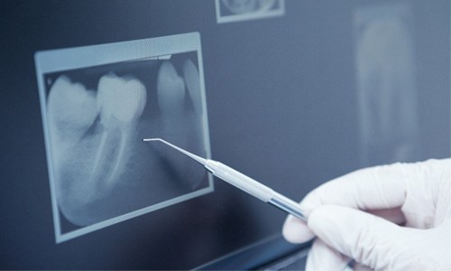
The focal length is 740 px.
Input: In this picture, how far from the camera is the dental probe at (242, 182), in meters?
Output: 0.354 meters
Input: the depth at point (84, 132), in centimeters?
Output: 32.4 centimeters
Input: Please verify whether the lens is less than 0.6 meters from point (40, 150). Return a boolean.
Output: true
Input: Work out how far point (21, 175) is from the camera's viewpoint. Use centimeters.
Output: 31.0 centimeters
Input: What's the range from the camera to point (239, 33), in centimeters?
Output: 37.3 centimeters
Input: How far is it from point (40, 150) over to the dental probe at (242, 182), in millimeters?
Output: 96 millimeters
